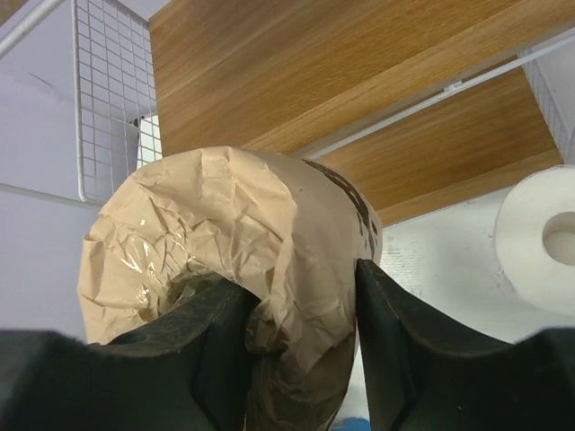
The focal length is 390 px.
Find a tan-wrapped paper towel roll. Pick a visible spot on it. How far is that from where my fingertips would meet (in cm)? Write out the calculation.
Where the fingertips would meet: pixel (307, 262), depth ~ 14.9 cm
Tan-wrapped paper towel roll: pixel (250, 215), depth ~ 11.0 cm
Forward = object depth - fingertip depth = 11.0 - 14.9 = -3.9 cm
Right of the fingertips ~ -1.5 cm
Down from the fingertips ~ -1.8 cm
Total distance = sqrt(forward**2 + right**2 + down**2) = sqrt((-3.9)**2 + (-1.5)**2 + (-1.8)**2) = 4.5 cm
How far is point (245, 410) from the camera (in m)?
0.110
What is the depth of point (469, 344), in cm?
6.8
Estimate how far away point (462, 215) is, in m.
0.435
